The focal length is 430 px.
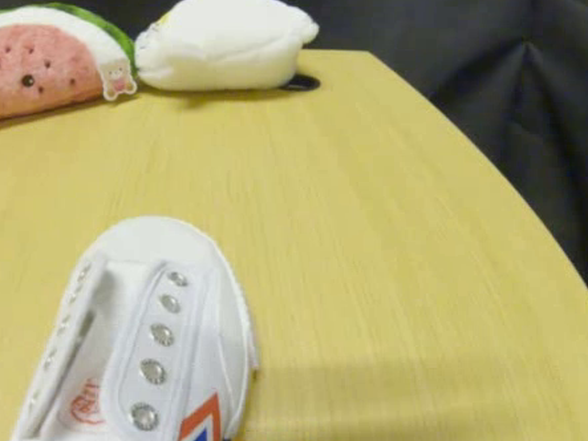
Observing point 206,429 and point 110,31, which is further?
point 110,31

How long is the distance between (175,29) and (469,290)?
358 mm

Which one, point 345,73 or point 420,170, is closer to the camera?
point 420,170

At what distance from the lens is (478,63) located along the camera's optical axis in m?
0.755

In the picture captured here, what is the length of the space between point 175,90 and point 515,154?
2.226 ft

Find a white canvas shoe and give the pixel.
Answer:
(136,357)

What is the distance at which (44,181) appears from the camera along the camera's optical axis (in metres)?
0.306

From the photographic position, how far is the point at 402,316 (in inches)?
8.41

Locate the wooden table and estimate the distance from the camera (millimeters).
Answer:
(421, 304), 221 millimeters

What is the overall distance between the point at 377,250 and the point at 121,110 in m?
0.325

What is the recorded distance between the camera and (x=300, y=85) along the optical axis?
0.467 meters

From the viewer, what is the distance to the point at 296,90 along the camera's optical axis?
471 mm

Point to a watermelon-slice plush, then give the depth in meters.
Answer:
[9,68], 0.347 meters

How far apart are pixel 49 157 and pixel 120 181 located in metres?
0.098

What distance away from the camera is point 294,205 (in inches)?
11.29

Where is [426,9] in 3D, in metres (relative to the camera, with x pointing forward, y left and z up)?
(0.671, -0.270, 0.442)

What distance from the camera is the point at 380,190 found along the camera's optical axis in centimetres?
30.8

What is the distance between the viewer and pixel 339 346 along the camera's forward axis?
196 mm

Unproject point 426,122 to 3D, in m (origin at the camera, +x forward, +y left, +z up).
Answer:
(0.420, -0.142, 0.116)

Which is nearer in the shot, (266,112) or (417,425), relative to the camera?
(417,425)
